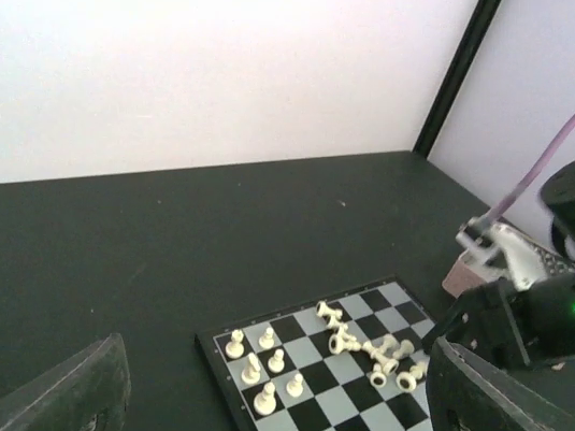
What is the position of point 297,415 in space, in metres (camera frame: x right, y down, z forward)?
(0.009, 0.180, 0.376)

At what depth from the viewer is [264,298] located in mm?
502

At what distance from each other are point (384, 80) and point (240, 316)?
57.7 centimetres

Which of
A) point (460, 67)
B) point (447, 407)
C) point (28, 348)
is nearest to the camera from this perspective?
point (447, 407)

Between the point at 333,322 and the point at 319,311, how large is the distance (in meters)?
0.02

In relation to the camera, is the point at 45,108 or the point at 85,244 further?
the point at 45,108

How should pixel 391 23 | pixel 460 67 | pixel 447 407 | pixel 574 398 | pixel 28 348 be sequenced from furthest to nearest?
pixel 460 67, pixel 391 23, pixel 574 398, pixel 28 348, pixel 447 407

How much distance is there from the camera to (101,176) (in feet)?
2.06

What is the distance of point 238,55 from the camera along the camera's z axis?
0.66 meters

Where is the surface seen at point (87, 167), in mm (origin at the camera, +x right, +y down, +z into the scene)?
(-311, -75, 646)

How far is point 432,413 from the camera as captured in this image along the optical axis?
0.306 ft

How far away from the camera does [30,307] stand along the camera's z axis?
42.1 centimetres

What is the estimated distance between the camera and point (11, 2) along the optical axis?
1.571 feet

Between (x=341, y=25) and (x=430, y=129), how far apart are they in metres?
0.37

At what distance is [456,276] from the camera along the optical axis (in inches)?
22.59

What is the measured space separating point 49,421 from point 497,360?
12.83 inches

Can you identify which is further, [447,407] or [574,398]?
[574,398]

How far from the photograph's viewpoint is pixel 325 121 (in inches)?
32.47

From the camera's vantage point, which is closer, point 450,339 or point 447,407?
point 447,407

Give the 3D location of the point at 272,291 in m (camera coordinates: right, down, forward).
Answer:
(-0.019, 0.093, 0.513)

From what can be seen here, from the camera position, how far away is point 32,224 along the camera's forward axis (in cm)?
51.8

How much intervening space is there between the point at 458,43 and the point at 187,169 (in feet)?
1.99

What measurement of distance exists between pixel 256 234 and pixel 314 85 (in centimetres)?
32.1
